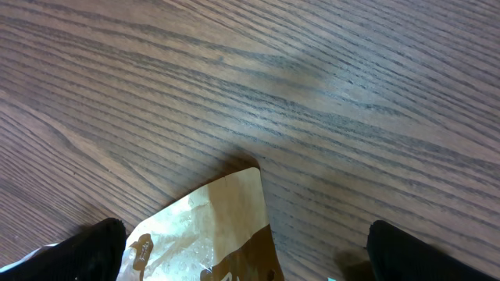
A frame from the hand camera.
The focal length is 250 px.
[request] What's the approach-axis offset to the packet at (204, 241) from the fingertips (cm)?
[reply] 3.4 centimeters
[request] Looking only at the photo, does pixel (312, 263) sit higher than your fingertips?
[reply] no
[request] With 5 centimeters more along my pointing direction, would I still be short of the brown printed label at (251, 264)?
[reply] no
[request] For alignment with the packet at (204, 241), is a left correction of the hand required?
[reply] yes
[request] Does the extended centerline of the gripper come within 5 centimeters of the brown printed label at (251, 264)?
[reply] no
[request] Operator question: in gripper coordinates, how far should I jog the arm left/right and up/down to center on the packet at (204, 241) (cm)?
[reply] 2.5 centimeters left, then 4.1 centimeters down
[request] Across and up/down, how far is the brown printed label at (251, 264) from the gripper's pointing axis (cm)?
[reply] 0.2 centimeters right, then 6.5 centimeters down
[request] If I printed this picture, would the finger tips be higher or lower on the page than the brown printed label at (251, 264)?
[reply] higher
